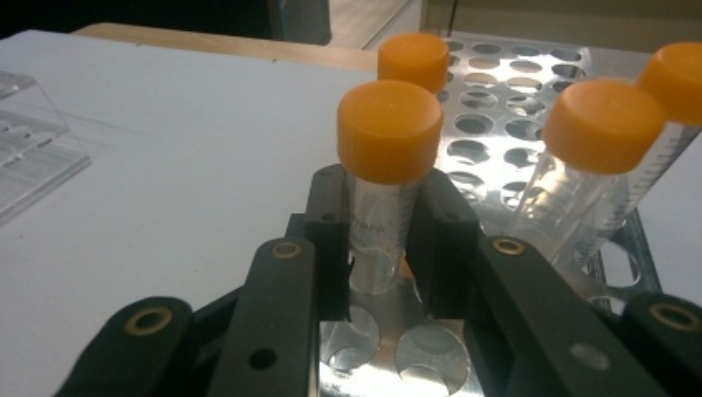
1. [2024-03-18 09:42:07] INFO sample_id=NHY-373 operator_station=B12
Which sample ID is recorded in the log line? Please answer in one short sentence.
The recorded sample ID is NHY-373.
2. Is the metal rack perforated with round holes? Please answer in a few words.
Yes, it is.
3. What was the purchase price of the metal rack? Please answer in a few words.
The photo cannot show that.
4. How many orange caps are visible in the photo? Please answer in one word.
Four
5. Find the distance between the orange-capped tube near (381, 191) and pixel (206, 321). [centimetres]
Just about 4.2 cm.
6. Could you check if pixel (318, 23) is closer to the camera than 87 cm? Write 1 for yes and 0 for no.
0
